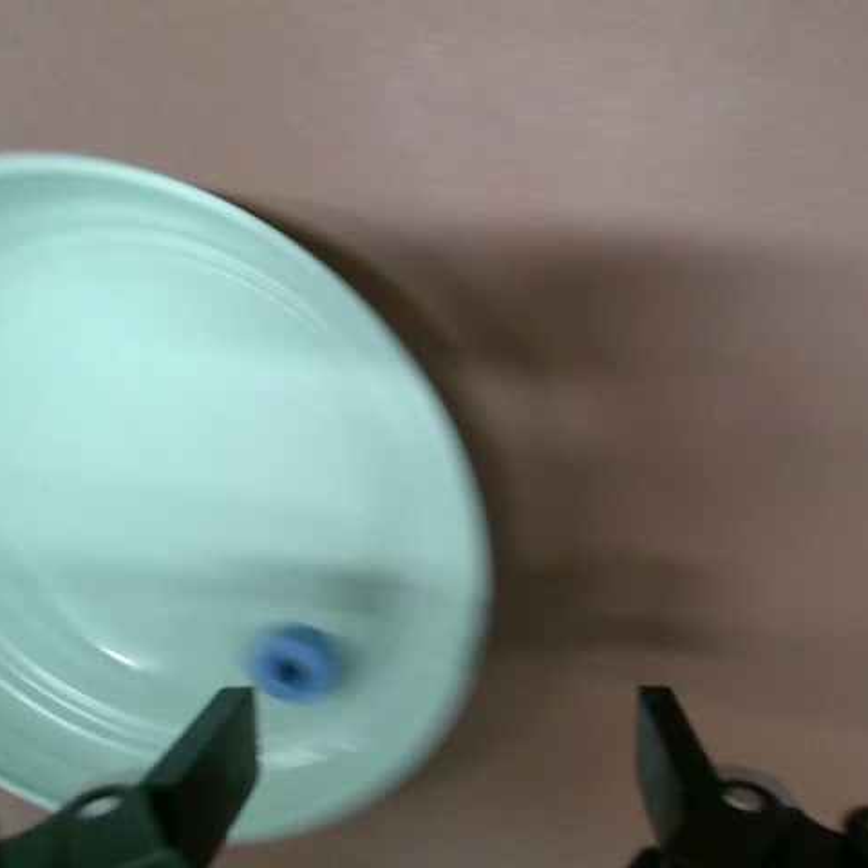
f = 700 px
Suppose you drive the end effector forward by 0.7 inches. Would you still come up short of the green plate at (125,415)? Answer yes or no.
yes
Shift needed to aim at the green plate at (125,415), excluding any forward motion? Measure in inches. Round it. Count right and down as positive.
(-4, -3)
